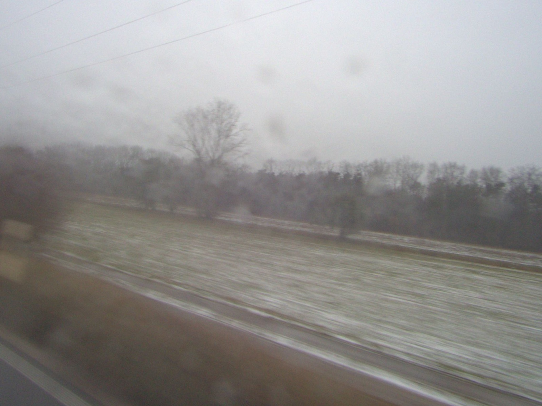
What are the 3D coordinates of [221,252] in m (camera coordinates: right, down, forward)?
(-4.42, 4.23, 29.39)

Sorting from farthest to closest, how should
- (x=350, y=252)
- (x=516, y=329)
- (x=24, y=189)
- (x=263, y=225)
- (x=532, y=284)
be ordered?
(x=263, y=225), (x=350, y=252), (x=532, y=284), (x=516, y=329), (x=24, y=189)

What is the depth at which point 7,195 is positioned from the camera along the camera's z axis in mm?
9093

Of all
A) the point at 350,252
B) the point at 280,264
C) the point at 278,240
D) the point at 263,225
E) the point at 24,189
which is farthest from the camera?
the point at 263,225

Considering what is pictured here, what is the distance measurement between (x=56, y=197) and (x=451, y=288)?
87.5ft

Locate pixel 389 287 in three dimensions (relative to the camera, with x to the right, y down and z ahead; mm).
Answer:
(7956, 5545, 23044)

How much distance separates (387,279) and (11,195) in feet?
80.9

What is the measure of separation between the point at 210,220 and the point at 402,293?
163ft

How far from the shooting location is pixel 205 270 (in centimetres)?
2063

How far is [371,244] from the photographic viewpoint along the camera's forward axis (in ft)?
181

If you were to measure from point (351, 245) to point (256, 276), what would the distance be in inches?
1277

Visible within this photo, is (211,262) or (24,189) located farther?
(211,262)

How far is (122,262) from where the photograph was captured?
65.0 feet

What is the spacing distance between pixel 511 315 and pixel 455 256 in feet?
112

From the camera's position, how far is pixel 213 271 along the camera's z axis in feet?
68.1

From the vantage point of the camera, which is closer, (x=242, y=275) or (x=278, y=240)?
(x=242, y=275)

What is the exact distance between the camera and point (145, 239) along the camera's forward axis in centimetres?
3187

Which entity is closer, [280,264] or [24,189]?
[24,189]

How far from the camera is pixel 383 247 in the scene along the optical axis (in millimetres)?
54085

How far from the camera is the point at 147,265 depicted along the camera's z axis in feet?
66.0

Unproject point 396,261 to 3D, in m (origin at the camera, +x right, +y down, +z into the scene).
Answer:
(14.54, 6.54, 39.66)

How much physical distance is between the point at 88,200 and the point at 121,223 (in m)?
38.0

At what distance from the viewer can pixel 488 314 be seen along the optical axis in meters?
19.0
